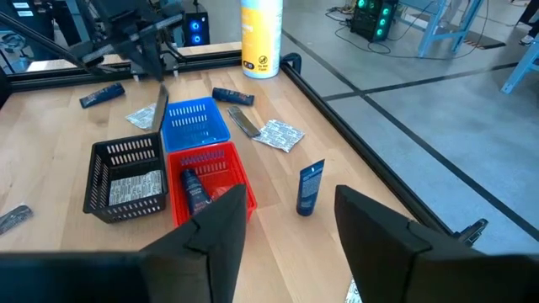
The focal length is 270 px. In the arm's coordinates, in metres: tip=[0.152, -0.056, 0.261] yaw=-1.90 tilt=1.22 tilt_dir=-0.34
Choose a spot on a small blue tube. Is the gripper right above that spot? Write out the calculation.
Small blue tube: at (312, 172)
Where the gripper would land: below the image
Gap right in the image ≈ 0.054 m
Gap up in the image ≈ 0.199 m
Image right, in the arm's axes = (cos(yaw), sin(yaw)) = (cos(-1.90), sin(-1.90)) = (-0.323, -0.946)
Image up, in the arm's axes = (-sin(yaw), cos(yaw)) = (0.946, -0.323)
Move = gap right · image right + gap up · image up = 0.054 · (-0.323, -0.946) + 0.199 · (0.946, -0.323) = (0.171, -0.115) m
New position = tip + move = (0.152, -0.056) + (0.171, -0.115) = (0.323, -0.171) m
Distance to move = √(0.171² + (-0.115)²) = 0.206 m
Lined up (within 0.02 m)? 0.206 ≥ 0.02, so no
